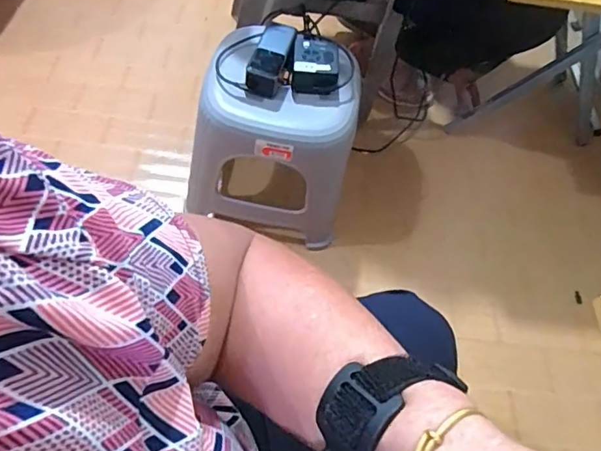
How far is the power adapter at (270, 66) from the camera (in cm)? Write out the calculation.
Edge pixels: (281, 24), (257, 97)
Real size ≈ 12.5 cm
Size in the image = sqrt((281 - 257)^2 + (97 - 24)^2) = 77 px
Focal length ≈ 500 px
Depth = focal length * real size / size in the image = 500 * 12.5 / 77 = 81.2 cm
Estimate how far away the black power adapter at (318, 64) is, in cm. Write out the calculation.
Edge pixels: (315, 35), (315, 95)
Real size ≈ 9.8 cm
Size in the image = 95 - 35 = 60 px
Depth = focal length * real size / size in the image = 500 * 9.8 / 60 = 81.7 cm
